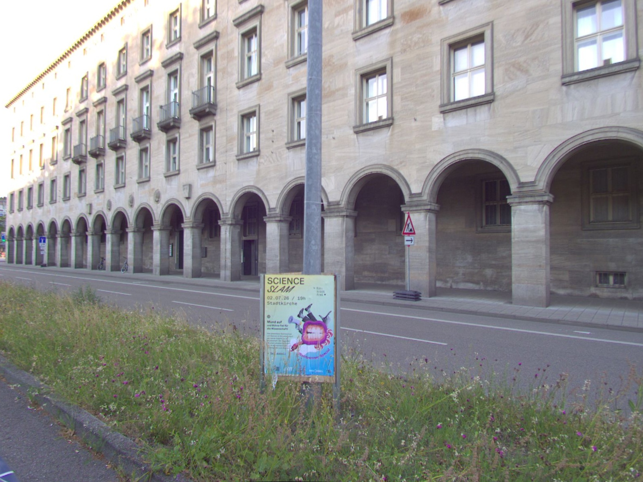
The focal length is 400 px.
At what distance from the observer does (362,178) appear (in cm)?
1657

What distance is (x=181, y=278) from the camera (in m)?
24.6

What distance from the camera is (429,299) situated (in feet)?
47.6

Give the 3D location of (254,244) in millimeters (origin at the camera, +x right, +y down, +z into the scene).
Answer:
(-4459, 252, 26158)

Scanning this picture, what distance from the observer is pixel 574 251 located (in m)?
15.1

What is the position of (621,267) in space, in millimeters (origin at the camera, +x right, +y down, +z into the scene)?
(10030, 857, 14287)

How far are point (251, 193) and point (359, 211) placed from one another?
559 cm

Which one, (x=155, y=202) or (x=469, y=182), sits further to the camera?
(x=155, y=202)

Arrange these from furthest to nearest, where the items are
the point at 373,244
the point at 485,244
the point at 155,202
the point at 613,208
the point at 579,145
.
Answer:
the point at 155,202 > the point at 373,244 > the point at 485,244 > the point at 613,208 > the point at 579,145

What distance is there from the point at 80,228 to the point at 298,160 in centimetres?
2666

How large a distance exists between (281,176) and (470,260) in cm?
917

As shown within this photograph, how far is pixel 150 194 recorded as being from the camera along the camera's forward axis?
26.6 meters

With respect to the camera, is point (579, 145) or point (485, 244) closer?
point (579, 145)

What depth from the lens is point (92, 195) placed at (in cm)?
3250

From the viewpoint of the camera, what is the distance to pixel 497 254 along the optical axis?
1661cm

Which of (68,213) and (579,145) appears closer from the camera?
(579,145)

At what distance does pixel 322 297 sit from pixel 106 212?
2345 centimetres

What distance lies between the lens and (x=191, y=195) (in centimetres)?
2373

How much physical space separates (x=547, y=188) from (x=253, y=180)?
1292 cm

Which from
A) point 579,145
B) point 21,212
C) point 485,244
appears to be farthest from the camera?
point 21,212

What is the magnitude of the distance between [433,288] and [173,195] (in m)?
17.4

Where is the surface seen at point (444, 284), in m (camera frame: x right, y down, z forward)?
(5.27, 1.82, 17.80)

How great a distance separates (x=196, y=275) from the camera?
78.0ft
